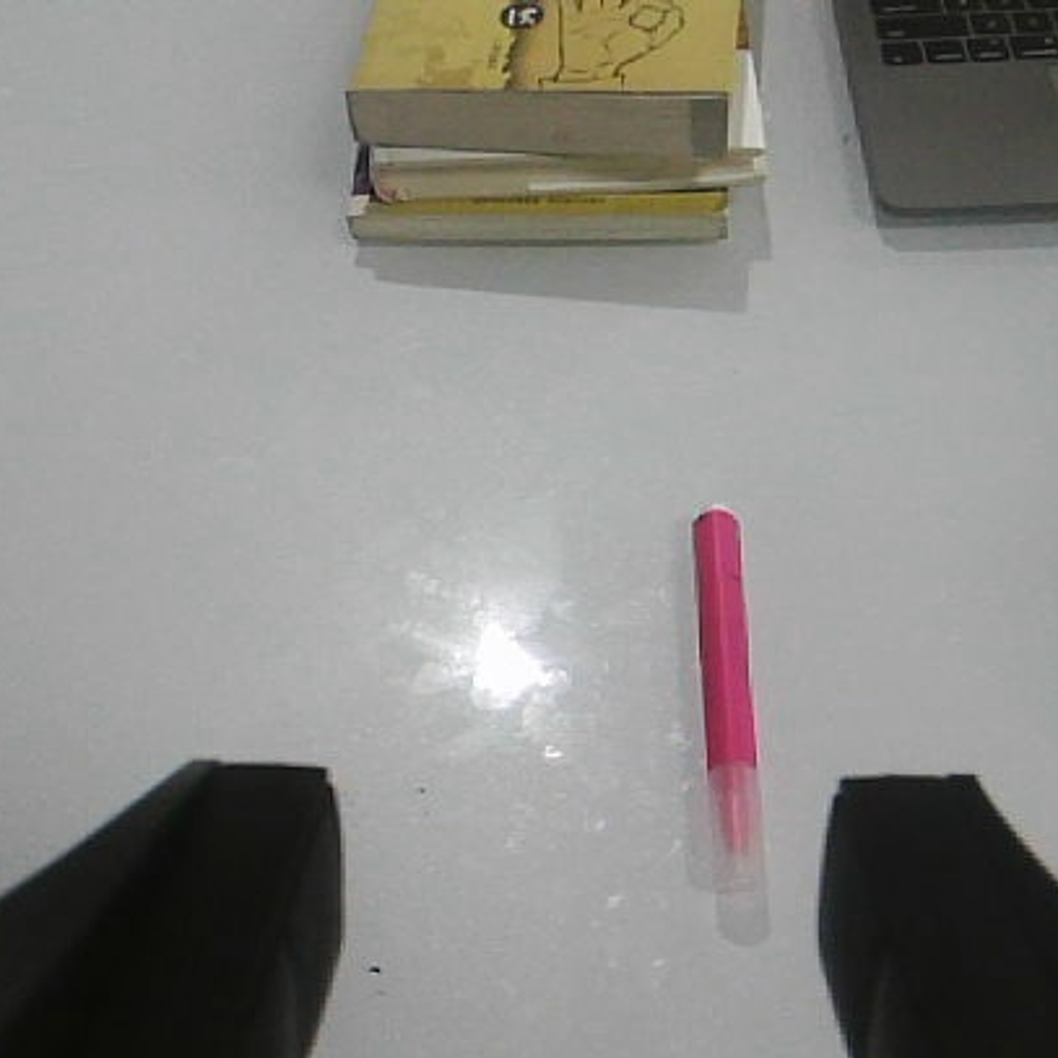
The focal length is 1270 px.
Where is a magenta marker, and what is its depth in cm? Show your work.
Position in the image: (718, 544)
Edge pixels: (716, 508), (740, 889)
Size in the image = √((740 − 716)² + (889 − 508)²) = 382 px
Real size ≈ 12.5 cm
Depth = focal length × real size / size in the image = 1270 × 12.5 / 382 = 41.6 cm
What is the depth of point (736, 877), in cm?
37.3
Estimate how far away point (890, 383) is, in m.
0.477
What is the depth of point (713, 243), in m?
0.522
